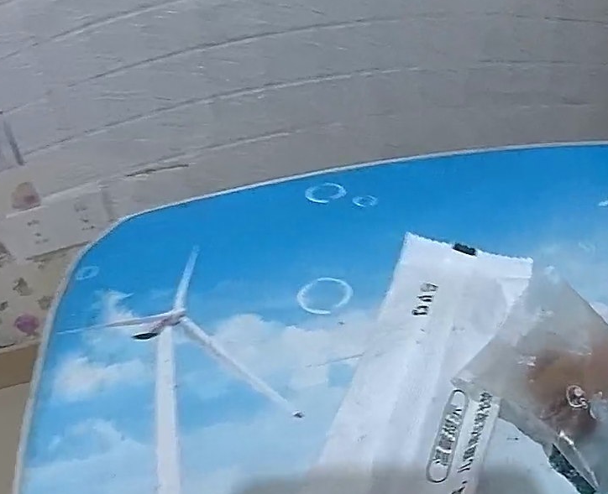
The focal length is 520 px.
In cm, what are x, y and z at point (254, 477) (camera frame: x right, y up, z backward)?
(-1.5, -6.8, -14.1)

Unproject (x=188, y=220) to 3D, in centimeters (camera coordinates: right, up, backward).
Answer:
(-6.0, 1.5, -26.9)

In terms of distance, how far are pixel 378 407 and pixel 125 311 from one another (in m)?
0.124

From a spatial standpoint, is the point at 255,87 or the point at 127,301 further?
the point at 255,87

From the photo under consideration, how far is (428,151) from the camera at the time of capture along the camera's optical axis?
0.800 m

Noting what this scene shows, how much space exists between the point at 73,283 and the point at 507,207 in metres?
0.218

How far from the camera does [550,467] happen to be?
0.129 metres

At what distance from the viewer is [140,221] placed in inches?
10.91

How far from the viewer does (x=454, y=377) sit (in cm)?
14.5

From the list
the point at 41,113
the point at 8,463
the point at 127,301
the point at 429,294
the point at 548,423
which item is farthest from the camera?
the point at 8,463

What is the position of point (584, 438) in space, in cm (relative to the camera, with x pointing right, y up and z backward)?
(8.3, -5.2, -12.7)

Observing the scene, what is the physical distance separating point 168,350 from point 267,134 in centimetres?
59.3

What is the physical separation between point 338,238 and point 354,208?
2.7cm

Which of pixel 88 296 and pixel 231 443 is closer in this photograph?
pixel 231 443

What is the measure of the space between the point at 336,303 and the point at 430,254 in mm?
43

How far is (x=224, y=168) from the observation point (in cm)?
76.6

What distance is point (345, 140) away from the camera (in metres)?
0.772

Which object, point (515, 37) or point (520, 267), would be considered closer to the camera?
point (520, 267)

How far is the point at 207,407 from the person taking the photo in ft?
0.542

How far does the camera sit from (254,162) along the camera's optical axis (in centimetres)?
77.0

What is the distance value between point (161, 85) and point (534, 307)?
2.054ft

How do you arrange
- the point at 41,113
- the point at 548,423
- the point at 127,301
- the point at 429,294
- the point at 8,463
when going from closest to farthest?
the point at 548,423 → the point at 429,294 → the point at 127,301 → the point at 41,113 → the point at 8,463

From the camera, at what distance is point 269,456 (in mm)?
146
